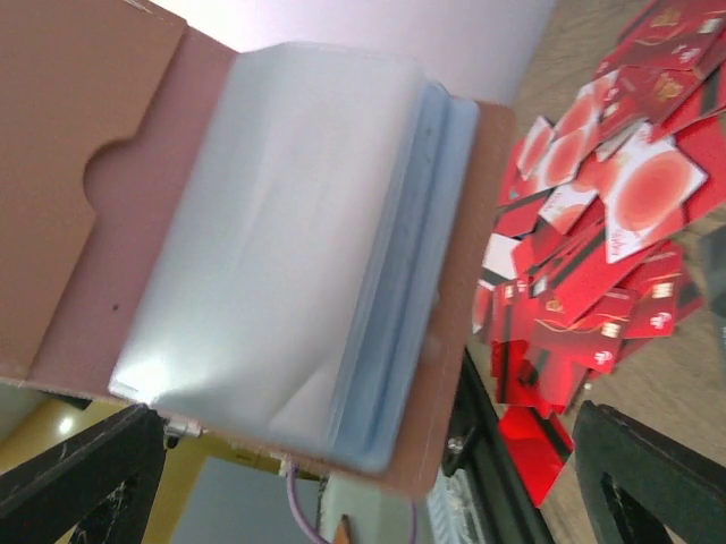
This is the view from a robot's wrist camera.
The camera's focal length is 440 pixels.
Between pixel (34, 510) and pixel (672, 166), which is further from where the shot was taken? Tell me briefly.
The farther one is pixel (672, 166).
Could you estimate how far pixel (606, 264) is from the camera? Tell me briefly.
Close to 299 mm.
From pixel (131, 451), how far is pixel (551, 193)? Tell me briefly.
Straight line: 396 mm.
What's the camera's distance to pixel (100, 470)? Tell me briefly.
74 mm.
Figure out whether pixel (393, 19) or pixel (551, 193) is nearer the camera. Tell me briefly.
Pixel (551, 193) is in front.
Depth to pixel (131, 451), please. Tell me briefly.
Around 83 mm.
